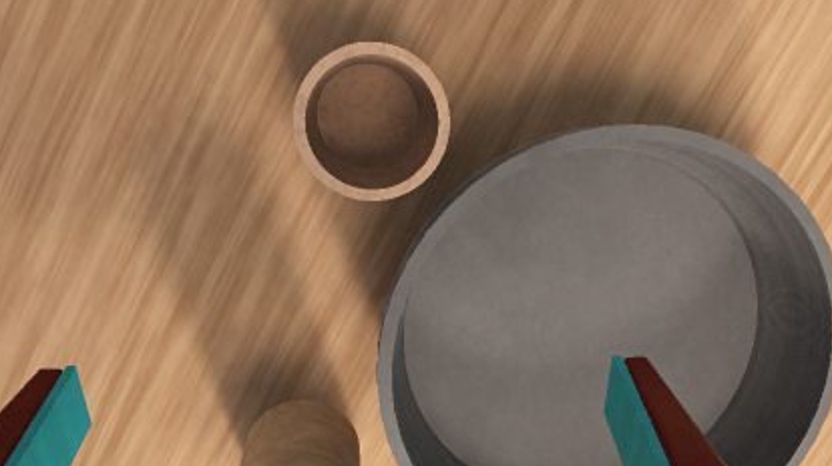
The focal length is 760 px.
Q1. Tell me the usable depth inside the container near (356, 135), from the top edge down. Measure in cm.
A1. approximately 2.9 centimetres

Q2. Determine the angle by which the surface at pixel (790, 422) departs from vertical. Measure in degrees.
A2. approximately 4°

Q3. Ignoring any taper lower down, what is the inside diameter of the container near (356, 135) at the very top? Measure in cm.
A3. approximately 2.8 centimetres

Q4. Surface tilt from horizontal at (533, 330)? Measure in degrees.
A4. approximately 0°

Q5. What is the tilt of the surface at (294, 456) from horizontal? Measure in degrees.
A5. approximately 90°

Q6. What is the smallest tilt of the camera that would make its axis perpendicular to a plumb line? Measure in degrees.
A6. approximately 77°

